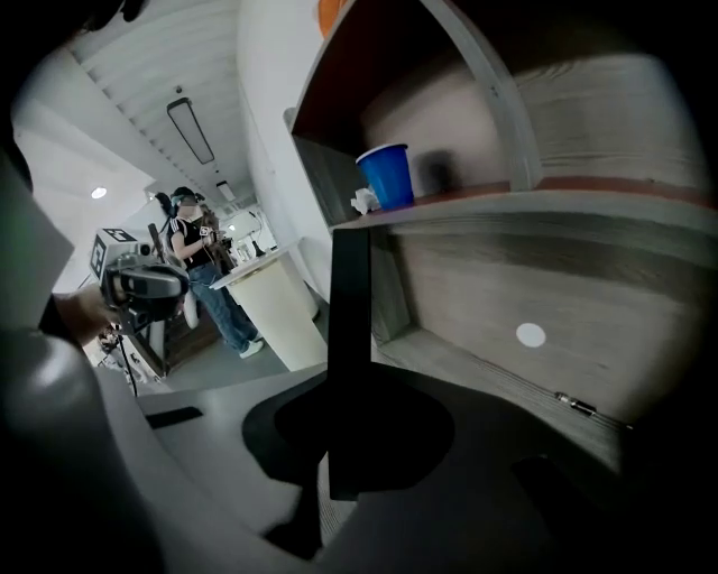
Question: I wonder if the point at <247, 280> is further away from the camera than the point at <261, 173>.
A. Yes B. No
Answer: B

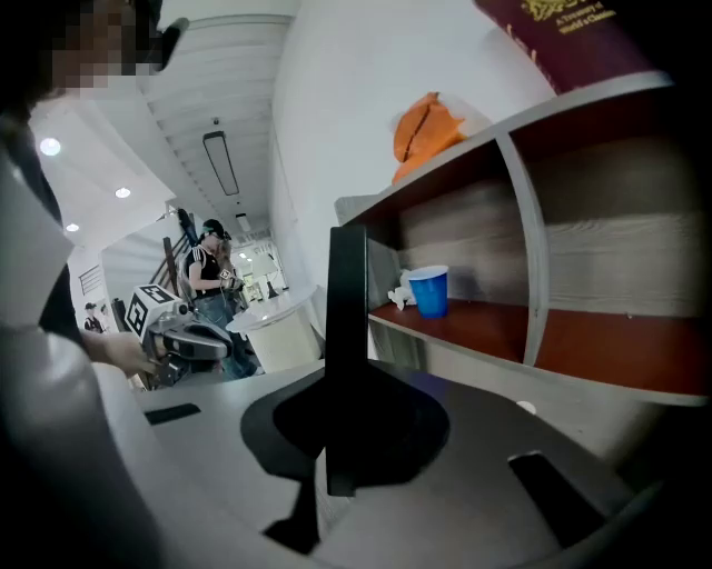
Question: I wonder if the point at <444, 185> is further away from the camera than the dark upright slab at <345, 335>.
A. Yes B. No
Answer: A

